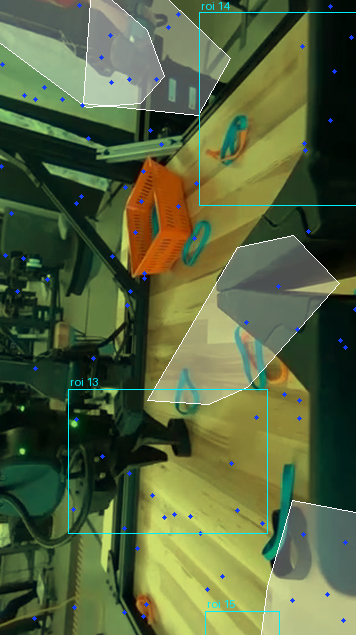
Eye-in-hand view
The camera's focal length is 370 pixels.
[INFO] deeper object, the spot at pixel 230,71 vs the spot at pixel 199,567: spot at pixel 230,71
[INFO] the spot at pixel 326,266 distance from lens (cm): 8
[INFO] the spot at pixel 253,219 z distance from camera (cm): 41
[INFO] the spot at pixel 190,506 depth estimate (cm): 47
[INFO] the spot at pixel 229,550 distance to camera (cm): 39
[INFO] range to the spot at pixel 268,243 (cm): 7
